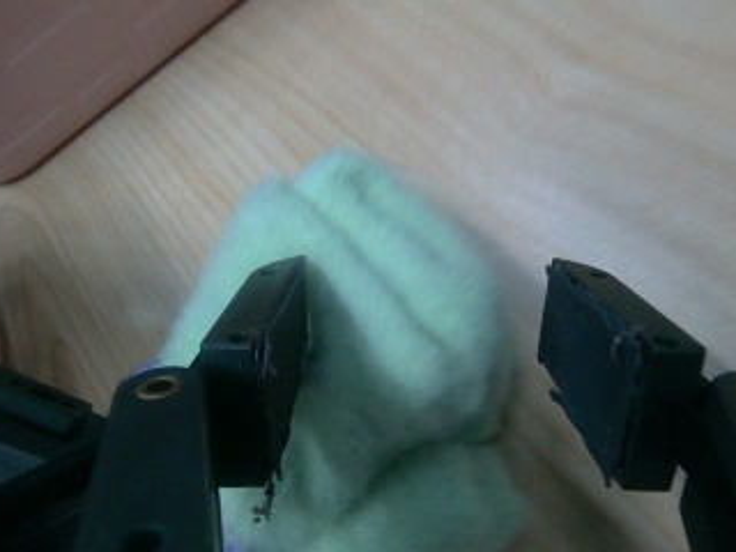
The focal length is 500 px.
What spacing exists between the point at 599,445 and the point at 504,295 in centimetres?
5.8

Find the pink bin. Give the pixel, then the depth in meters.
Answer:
(28, 70), 0.200 meters

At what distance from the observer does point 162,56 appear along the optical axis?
22.7cm

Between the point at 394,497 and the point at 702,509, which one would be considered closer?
the point at 702,509

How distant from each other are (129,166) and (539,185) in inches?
6.44

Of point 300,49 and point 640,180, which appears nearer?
point 640,180

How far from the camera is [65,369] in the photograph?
0.570ft

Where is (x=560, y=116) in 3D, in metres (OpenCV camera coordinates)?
(0.058, -0.049, 0.150)

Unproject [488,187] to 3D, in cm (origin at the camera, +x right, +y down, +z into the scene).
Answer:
(3.6, -2.6, 14.8)

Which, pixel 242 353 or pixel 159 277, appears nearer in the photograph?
pixel 242 353

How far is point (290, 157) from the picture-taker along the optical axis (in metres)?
0.180

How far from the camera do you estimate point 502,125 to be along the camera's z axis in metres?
0.156

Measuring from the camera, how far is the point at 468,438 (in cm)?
9.8

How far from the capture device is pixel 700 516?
0.207ft

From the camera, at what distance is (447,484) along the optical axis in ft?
0.279

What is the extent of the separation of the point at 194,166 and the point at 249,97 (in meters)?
0.036

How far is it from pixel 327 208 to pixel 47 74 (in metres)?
0.182

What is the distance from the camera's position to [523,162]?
148 mm
